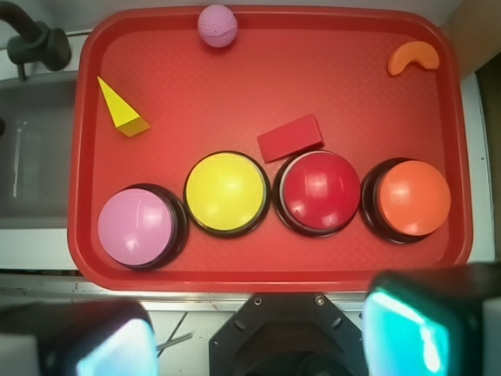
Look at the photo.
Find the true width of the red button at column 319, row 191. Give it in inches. A grasp on the red button at column 319, row 191 requires a jaw opening of about 3 in.
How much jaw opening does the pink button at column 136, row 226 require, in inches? To grasp the pink button at column 136, row 226, the gripper must open about 3 in.
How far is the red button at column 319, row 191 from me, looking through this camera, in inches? From the viewpoint of this photo, the red button at column 319, row 191 is 10 in away.
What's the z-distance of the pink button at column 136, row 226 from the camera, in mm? In this image, the depth of the pink button at column 136, row 226 is roughly 254 mm.
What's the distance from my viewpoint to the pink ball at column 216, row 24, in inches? From the viewpoint of this photo, the pink ball at column 216, row 24 is 11 in away.
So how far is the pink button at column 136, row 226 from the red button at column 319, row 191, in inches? The vector from the pink button at column 136, row 226 to the red button at column 319, row 191 has a length of 7 in.
